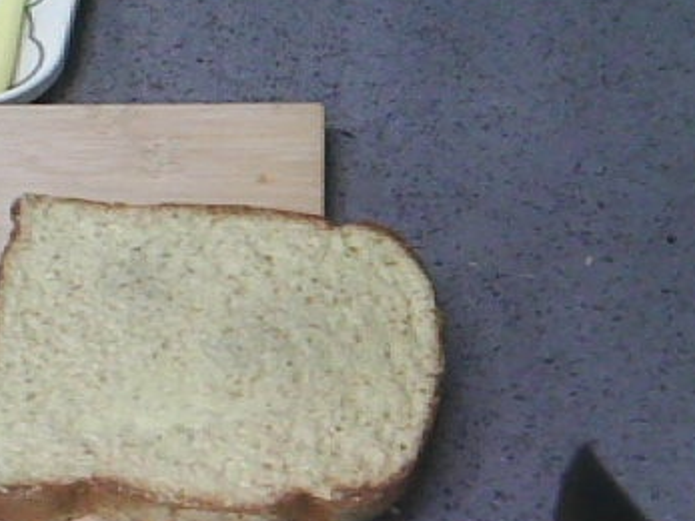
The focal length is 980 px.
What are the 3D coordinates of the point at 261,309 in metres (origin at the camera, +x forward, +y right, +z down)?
(0.299, -0.026, 0.015)

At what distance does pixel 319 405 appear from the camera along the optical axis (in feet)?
0.912

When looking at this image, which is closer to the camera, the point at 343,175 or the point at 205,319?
the point at 205,319

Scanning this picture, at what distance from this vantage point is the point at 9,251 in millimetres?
312

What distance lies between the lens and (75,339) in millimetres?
291

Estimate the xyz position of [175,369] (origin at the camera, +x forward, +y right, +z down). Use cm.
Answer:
(28.5, -5.0, 3.2)

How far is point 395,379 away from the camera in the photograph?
28.5cm

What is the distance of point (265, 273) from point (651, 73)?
0.675 ft

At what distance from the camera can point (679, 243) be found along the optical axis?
0.367m

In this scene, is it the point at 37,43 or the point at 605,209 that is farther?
the point at 37,43

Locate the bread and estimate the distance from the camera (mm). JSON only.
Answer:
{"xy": [201, 367], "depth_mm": 285}

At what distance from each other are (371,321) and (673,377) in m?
0.103

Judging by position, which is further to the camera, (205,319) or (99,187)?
(99,187)

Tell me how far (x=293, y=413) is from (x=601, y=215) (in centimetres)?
15.7

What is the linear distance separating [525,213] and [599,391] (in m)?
0.079

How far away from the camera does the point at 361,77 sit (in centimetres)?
42.3

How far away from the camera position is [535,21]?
1.471ft

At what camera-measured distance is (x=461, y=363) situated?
13.01 inches
